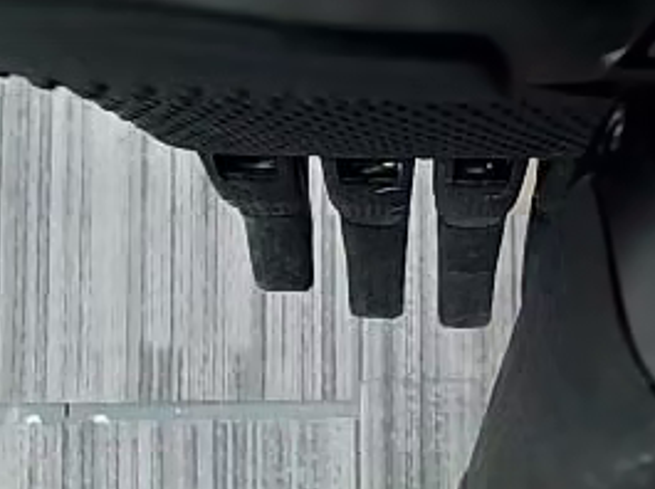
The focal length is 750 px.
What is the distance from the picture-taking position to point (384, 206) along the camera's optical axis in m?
0.152

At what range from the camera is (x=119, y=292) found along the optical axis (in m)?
0.572

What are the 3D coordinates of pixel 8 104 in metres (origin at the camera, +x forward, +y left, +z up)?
(0.604, 0.231, 0.102)

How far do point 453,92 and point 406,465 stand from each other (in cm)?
46.8

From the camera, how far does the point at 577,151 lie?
0.080 meters

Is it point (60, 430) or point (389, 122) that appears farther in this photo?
point (60, 430)

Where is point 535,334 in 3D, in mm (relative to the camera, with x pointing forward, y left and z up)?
(68, -20, -8)

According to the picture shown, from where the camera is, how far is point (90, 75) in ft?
0.240

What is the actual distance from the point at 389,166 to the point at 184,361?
1.482 ft

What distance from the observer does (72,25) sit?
62 millimetres

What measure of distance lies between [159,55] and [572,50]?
3.3 cm

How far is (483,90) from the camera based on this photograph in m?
0.063

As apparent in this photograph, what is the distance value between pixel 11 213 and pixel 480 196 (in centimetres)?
53.4

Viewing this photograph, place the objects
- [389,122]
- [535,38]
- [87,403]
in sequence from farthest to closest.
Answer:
[87,403], [389,122], [535,38]

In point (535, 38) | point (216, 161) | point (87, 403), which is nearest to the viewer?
point (535, 38)

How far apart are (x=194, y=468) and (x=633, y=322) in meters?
0.525

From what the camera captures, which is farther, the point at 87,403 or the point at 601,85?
the point at 87,403

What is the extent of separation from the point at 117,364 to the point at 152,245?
0.090m

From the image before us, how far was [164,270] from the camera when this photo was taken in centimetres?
56.4

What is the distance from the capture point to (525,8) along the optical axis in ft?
0.178

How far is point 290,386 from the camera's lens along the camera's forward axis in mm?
529

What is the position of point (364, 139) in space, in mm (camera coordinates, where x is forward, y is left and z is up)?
(88, -4, 12)
